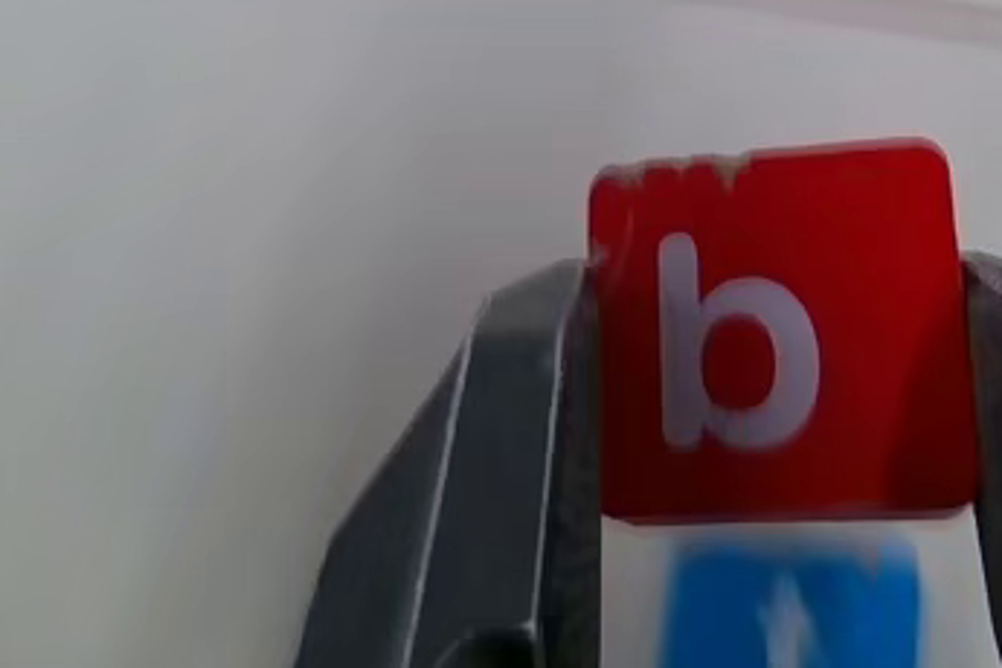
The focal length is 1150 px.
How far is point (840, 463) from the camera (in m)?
0.093
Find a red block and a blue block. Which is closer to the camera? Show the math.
Red block: at (782, 306), depth ≈ 9.7 cm
Blue block: at (794, 643), depth ≈ 12.2 cm
Depths: 9.7 < 12.2
Closer: red block
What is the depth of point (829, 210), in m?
0.097
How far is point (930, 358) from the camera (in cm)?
9.4
